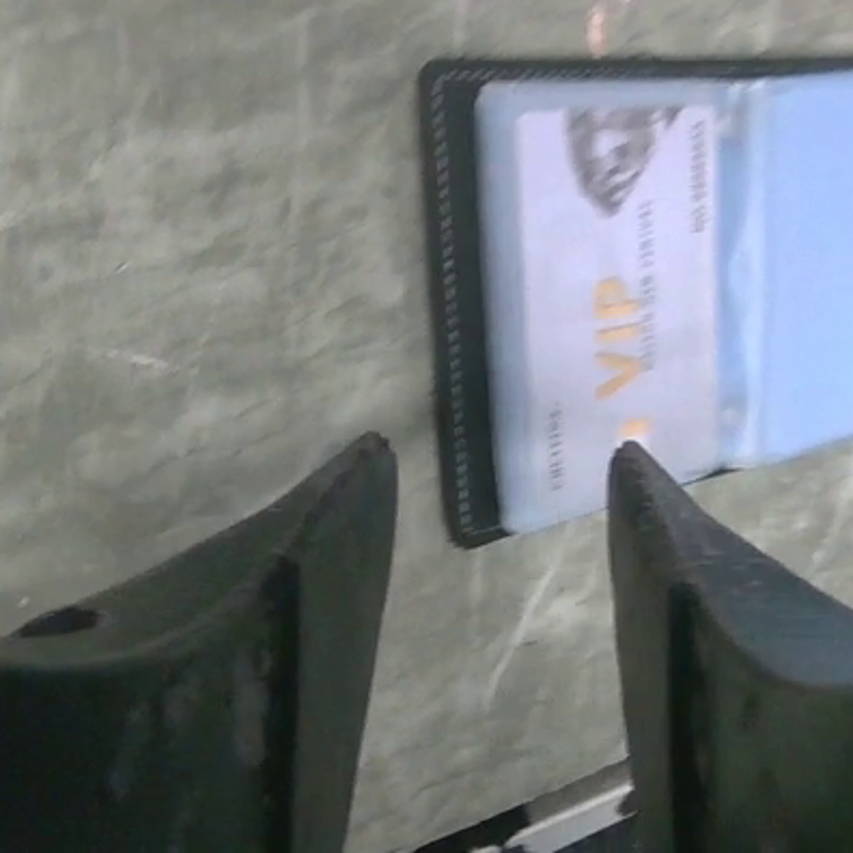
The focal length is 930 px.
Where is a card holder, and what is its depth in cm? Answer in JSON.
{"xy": [696, 240], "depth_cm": 21.7}
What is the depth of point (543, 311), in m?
0.199
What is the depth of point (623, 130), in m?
0.201
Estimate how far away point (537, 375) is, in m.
0.202
